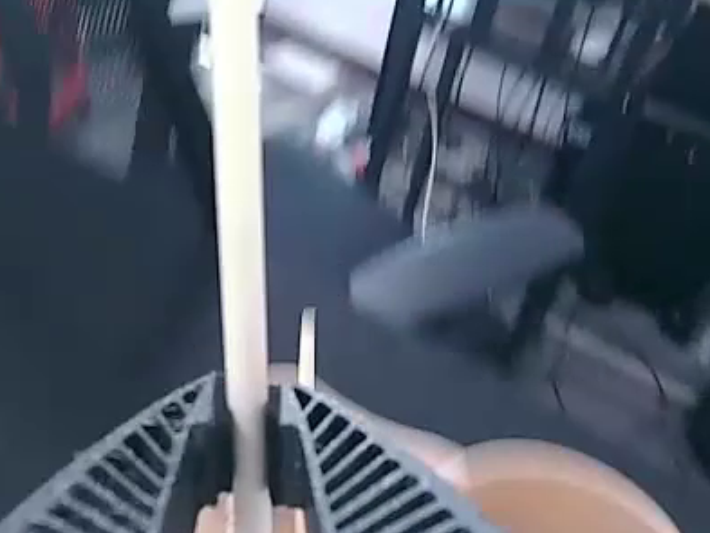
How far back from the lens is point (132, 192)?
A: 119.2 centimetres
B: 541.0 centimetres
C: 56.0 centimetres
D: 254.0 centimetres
C
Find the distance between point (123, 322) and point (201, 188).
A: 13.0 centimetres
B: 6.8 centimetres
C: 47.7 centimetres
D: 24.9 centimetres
A
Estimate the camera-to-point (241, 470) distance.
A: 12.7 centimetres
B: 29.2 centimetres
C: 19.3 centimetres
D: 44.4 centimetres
A
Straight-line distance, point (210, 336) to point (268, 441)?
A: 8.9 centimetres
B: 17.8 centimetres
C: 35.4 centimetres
C
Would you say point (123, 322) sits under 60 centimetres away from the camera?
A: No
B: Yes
B
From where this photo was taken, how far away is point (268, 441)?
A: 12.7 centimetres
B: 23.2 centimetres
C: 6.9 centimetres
A
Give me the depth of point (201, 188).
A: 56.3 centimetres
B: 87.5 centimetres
A
